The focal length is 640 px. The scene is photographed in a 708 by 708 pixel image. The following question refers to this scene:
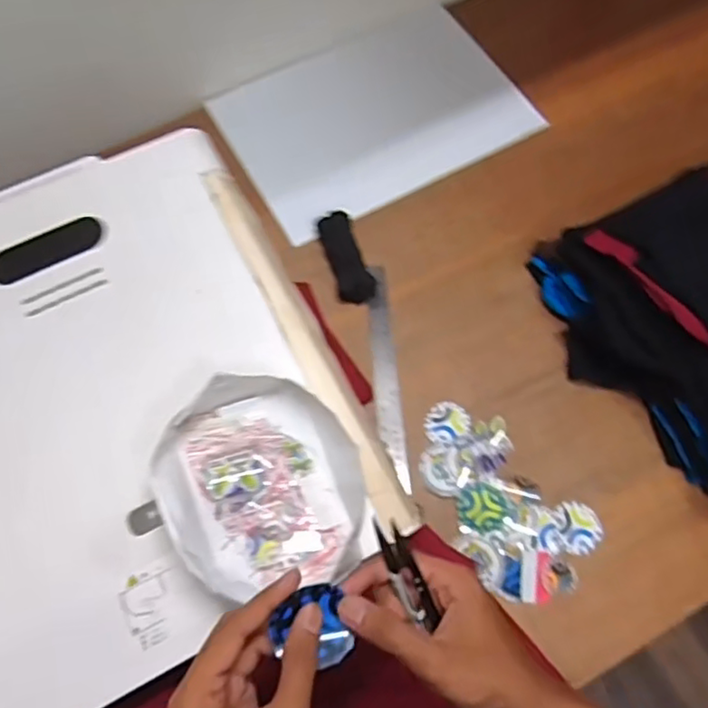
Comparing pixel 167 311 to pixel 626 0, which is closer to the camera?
pixel 167 311

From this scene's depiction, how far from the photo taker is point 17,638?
54.3 cm

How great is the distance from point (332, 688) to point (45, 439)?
0.388 metres

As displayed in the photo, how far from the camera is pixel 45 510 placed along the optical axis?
1.946 ft

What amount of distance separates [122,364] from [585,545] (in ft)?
1.751

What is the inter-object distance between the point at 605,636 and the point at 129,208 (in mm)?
680

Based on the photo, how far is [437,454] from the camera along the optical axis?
0.748 m

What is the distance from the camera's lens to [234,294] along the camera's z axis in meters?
0.667

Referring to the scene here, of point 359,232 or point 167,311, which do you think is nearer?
point 167,311

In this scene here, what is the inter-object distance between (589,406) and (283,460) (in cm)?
38.7

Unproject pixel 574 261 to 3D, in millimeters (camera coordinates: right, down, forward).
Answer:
(257, -108, 748)

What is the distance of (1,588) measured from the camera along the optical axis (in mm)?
554

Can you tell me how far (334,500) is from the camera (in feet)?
1.857

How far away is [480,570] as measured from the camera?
694 mm

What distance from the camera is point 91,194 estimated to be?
69.6 cm

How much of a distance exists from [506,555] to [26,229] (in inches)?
24.63

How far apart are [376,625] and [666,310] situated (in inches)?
18.76

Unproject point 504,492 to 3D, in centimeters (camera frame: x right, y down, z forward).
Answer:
(17.0, 15.6, 72.5)

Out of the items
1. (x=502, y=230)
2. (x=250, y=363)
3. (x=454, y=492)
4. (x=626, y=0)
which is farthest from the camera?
(x=626, y=0)

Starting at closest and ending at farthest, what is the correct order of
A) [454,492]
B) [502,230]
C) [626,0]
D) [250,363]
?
[250,363] → [454,492] → [502,230] → [626,0]

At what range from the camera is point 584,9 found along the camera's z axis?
3.400ft

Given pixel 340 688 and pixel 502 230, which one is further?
pixel 502 230

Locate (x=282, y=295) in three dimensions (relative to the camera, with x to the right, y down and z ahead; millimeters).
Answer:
(-72, -59, 650)
